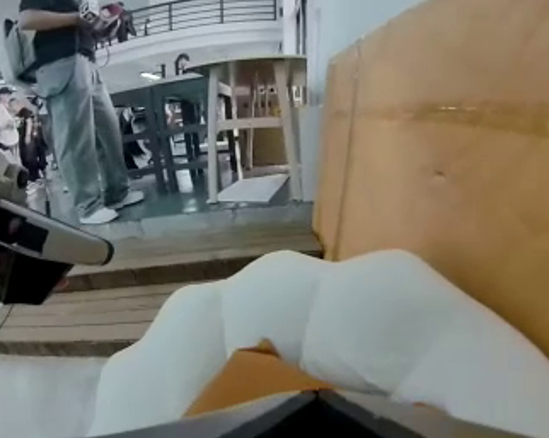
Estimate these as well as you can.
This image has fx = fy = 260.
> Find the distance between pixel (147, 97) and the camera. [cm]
163.9 cm
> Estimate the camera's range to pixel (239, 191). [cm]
170.3 cm
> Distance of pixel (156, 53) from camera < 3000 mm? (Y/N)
N
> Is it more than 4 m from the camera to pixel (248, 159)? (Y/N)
N
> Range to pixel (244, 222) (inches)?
55.4 in
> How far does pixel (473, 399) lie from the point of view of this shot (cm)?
17.4 cm
